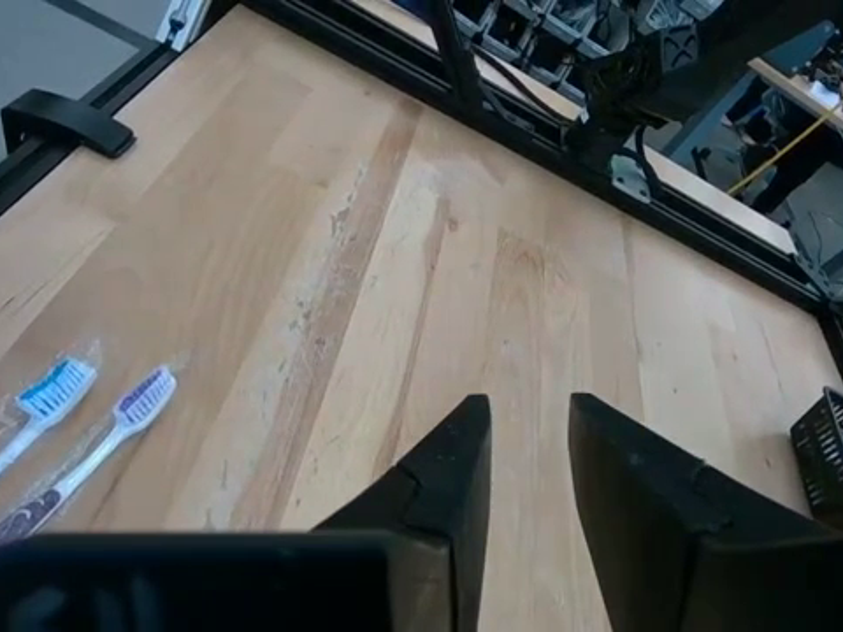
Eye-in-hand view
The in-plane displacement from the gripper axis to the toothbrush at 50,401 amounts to 19.0 cm to the left and 6.1 cm down.
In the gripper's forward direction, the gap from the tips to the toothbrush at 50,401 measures 11.4 cm.
